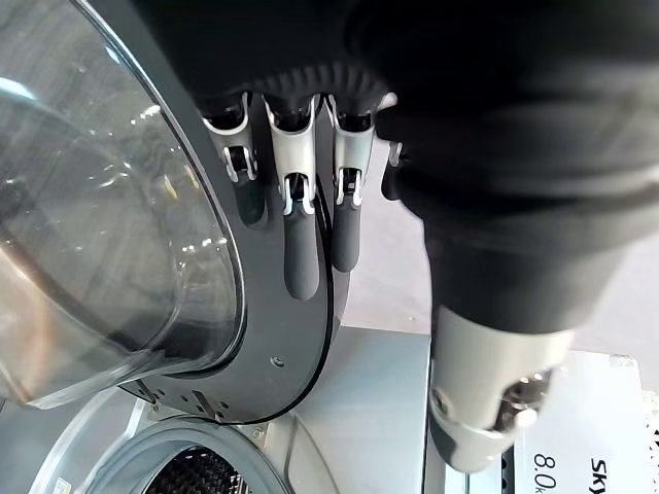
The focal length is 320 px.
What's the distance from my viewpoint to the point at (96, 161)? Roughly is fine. Approximately 182 millimeters.
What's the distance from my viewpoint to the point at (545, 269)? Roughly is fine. Approximately 65 millimeters.
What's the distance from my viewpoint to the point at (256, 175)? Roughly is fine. Approximately 134 millimeters.
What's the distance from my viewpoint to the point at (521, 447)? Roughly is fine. Approximately 247 millimeters.
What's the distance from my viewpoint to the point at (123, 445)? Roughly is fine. Approximately 394 millimeters.
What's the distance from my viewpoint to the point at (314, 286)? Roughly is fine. Approximately 165 millimeters.
